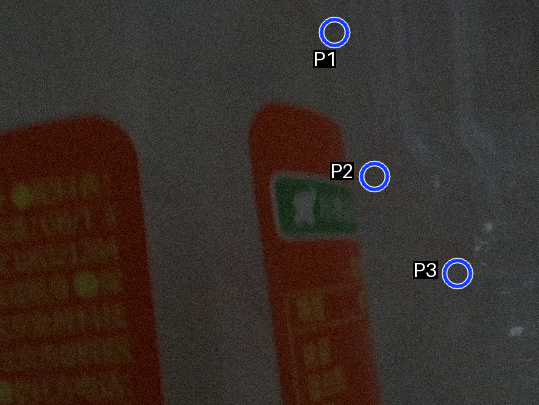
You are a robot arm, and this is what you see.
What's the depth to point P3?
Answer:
160 millimetres.
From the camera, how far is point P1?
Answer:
141 millimetres.
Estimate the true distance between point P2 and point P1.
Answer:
38 millimetres.
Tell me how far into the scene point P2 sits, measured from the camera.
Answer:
144 millimetres.
